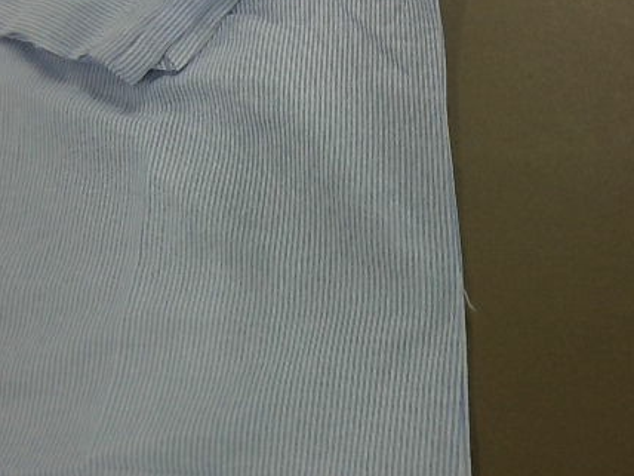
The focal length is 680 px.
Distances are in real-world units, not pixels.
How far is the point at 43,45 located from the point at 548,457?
31.8cm

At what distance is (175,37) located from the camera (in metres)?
0.356

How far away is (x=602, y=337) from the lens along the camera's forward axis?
269 mm

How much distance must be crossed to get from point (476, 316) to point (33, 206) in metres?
0.225

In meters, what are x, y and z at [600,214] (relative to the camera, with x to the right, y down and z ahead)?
(0.121, -0.010, 0.284)

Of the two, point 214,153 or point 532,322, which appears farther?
point 214,153

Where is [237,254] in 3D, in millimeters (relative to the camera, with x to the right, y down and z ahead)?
(-36, 7, 319)

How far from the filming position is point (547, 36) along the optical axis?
1.033 ft

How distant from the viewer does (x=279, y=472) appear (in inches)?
11.26

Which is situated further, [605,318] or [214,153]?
[214,153]

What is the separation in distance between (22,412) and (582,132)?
0.918 feet

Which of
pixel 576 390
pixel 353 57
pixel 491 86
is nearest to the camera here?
pixel 576 390

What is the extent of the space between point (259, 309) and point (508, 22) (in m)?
0.181

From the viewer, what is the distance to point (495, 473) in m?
0.266

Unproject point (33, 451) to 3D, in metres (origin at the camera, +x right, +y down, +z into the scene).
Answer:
(-0.122, 0.092, 0.316)

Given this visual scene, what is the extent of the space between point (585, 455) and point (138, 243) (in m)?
0.217

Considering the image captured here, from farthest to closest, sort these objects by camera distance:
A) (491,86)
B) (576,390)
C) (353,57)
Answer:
1. (353,57)
2. (491,86)
3. (576,390)

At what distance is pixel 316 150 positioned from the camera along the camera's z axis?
0.324 meters

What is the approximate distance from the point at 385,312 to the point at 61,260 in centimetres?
16.1

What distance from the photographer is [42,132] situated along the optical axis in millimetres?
368

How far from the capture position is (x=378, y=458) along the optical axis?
277 mm

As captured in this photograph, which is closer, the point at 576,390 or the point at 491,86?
the point at 576,390

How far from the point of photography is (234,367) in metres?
0.305
